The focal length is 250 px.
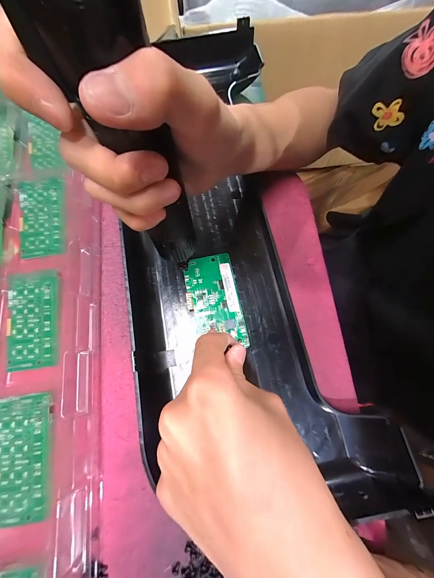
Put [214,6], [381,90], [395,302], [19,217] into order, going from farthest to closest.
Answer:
[214,6] > [395,302] > [19,217] > [381,90]

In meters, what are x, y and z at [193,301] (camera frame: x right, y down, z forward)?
(-0.023, 0.012, 0.237)

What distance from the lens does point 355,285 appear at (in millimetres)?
373

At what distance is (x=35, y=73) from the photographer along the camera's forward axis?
89 mm

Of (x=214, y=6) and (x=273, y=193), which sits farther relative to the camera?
(x=214, y=6)

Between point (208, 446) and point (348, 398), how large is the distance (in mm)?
160

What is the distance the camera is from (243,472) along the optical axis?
0.105 metres

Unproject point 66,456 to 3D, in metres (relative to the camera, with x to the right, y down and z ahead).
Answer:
(-0.124, 0.139, 0.203)

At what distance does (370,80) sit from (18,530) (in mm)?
478

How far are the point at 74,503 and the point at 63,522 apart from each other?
0.49 inches

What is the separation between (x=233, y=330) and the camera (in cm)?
22.7

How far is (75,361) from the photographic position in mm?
226

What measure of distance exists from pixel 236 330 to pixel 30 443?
195mm

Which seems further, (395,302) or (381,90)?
(395,302)

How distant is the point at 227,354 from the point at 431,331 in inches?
10.75

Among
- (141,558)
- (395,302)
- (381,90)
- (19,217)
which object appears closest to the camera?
(141,558)

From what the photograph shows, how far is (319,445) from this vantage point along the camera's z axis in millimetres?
204

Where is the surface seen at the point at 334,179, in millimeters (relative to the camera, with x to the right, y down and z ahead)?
(308, -285, 647)

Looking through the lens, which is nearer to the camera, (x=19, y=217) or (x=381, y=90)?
(x=381, y=90)

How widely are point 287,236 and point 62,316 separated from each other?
0.240 meters

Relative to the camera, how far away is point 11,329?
0.768ft

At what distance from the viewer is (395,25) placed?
0.347 metres

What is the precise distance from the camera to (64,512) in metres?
0.190
